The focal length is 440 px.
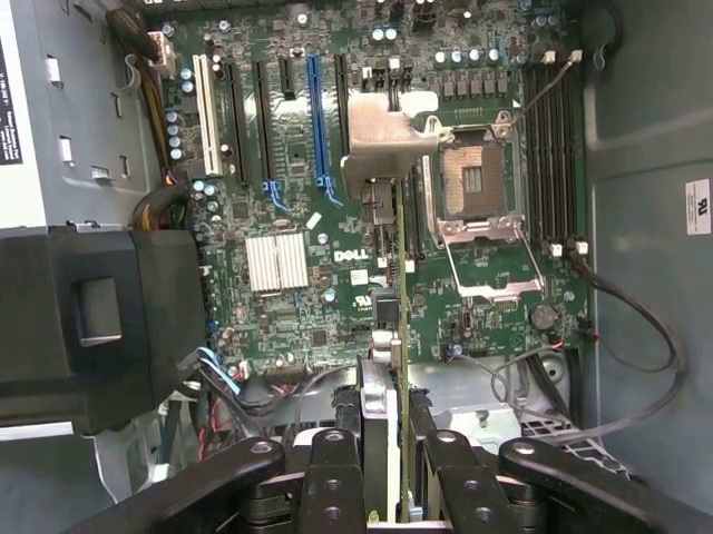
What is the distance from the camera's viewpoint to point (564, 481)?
90 mm

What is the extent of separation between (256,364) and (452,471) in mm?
281

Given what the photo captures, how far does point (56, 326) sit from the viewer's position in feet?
0.647

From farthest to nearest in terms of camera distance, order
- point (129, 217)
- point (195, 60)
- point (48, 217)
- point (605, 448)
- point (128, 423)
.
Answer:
point (605, 448) → point (195, 60) → point (129, 217) → point (128, 423) → point (48, 217)

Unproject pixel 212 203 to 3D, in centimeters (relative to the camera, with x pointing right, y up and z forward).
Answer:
(-10.9, 5.3, 33.4)

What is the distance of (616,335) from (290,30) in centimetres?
33.5

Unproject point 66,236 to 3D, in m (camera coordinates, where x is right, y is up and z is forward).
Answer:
(-0.132, 0.017, 0.199)

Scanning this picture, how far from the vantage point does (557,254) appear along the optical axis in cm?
33.3

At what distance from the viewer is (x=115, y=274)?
217 millimetres

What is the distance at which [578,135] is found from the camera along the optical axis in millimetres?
342

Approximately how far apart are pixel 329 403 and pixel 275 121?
232mm

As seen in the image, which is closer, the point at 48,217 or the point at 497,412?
the point at 48,217

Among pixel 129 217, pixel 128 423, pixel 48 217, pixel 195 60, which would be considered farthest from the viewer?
pixel 195 60

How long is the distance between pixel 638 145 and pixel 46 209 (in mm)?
345

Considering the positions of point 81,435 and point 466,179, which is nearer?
point 81,435

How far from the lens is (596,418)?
36.3cm

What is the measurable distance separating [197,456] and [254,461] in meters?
0.258

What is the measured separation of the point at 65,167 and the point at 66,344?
87mm

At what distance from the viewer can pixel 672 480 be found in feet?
0.929

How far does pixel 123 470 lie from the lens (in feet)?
0.796

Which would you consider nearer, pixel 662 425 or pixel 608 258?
pixel 662 425

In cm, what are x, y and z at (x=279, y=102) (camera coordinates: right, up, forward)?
(-5.8, 12.9, 33.1)

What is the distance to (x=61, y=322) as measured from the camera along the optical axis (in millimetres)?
198
